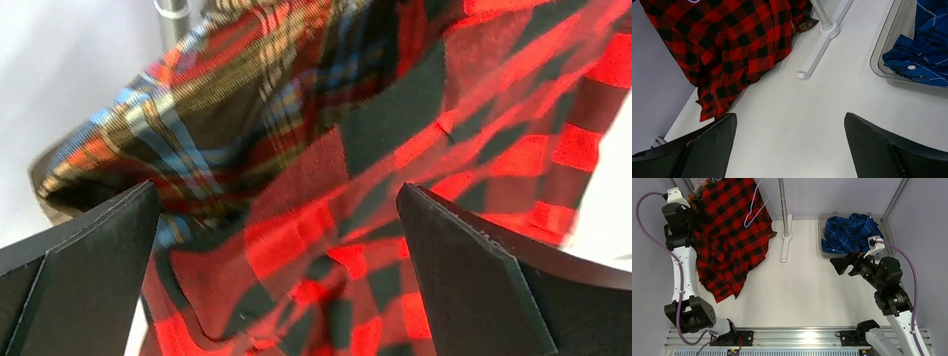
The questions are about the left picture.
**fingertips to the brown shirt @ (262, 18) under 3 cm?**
no

